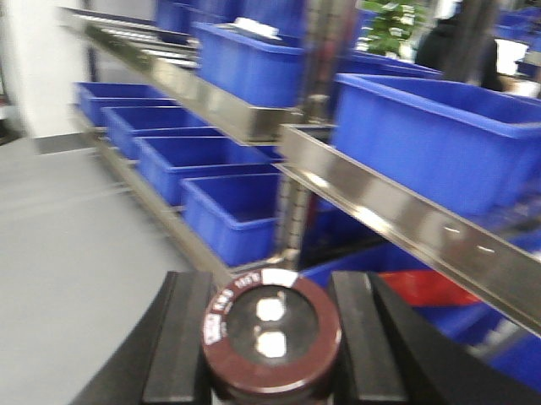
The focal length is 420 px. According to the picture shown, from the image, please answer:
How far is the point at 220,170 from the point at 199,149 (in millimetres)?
372

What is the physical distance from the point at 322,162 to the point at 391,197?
173 mm

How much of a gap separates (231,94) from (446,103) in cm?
53.1

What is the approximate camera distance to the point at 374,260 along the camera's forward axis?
124.3 cm

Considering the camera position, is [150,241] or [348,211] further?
[150,241]

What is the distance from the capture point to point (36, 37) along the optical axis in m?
2.249

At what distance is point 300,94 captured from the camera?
102.7 centimetres

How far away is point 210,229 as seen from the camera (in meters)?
1.371

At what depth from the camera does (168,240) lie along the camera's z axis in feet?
6.693

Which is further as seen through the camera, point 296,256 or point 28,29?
point 28,29

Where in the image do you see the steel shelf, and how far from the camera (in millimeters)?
(397, 218), 744 millimeters

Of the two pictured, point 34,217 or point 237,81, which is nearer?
point 237,81

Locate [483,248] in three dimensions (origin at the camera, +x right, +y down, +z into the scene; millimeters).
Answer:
(311, 89, 623)

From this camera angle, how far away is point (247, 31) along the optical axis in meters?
1.069

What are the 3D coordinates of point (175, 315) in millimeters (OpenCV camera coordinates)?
(-22, 29, 97)

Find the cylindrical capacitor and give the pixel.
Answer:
(270, 335)

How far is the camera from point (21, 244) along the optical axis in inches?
76.06

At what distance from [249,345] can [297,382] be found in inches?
0.53

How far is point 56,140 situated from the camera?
2.766m
